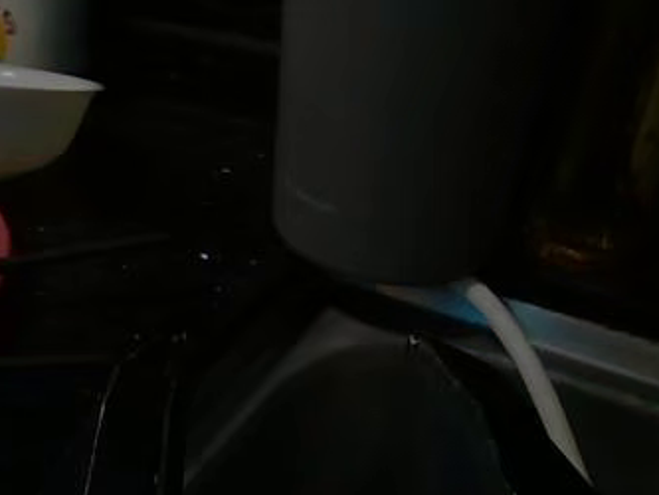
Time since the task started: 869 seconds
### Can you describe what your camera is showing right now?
In a very dim scene, a large grey cylinder stands near the centre with a pale tube curving down beneath it, and a white bowl is at the left edge above a dark, speckled surface.

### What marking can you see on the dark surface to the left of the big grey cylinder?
Small bright specks

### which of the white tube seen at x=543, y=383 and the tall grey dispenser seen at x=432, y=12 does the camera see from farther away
The white tube

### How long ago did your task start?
The task started 869 seconds ago.

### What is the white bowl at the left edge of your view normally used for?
It is normally used for holding food.

